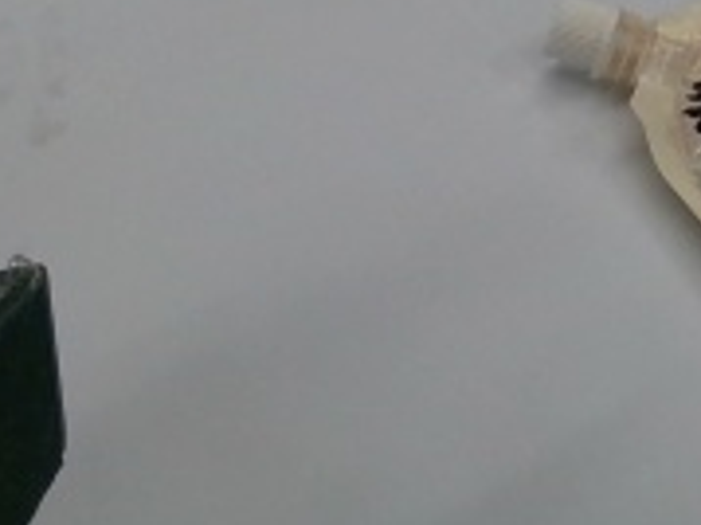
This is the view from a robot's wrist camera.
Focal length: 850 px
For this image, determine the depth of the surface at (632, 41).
0.225 metres
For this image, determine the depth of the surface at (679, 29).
0.236 metres
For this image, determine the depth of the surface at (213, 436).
0.184 metres
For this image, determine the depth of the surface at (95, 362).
0.202 metres
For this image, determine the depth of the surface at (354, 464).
0.176 metres
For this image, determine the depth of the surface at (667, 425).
0.172 metres
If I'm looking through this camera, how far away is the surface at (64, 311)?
0.214 metres
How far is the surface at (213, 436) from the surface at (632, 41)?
0.148 metres
